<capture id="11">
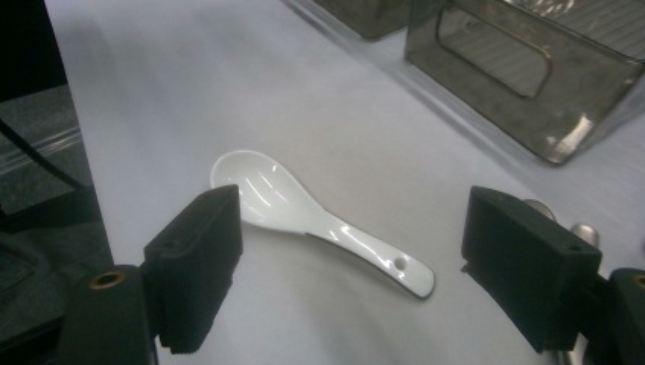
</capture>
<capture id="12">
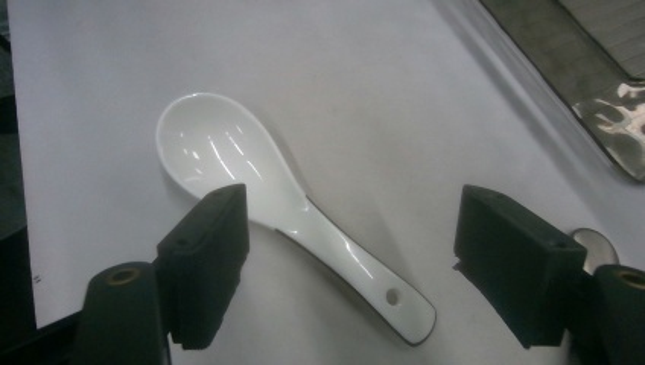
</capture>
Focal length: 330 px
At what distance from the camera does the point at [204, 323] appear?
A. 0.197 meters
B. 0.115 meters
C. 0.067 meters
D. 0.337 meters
C. 0.067 meters
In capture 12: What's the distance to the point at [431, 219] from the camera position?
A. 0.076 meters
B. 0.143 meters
B. 0.143 meters
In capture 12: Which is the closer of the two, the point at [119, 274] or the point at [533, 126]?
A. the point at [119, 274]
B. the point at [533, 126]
A. the point at [119, 274]
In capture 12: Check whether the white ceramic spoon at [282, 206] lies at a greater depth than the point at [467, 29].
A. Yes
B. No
B. No
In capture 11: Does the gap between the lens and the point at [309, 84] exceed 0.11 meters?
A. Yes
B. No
A. Yes
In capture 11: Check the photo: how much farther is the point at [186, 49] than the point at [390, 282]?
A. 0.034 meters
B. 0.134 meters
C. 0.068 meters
B. 0.134 meters
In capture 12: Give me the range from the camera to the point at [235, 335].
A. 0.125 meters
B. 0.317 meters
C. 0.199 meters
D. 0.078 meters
A. 0.125 meters
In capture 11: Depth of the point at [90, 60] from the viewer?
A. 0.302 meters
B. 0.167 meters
A. 0.302 meters
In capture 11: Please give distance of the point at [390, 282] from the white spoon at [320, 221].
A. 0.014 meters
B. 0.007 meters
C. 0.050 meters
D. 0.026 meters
C. 0.050 meters
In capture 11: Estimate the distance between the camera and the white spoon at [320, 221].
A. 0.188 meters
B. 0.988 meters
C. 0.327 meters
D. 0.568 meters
A. 0.188 meters
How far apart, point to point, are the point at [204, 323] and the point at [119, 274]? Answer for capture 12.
0.019 meters
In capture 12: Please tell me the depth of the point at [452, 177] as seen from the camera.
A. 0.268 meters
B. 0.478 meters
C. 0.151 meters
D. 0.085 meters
C. 0.151 meters
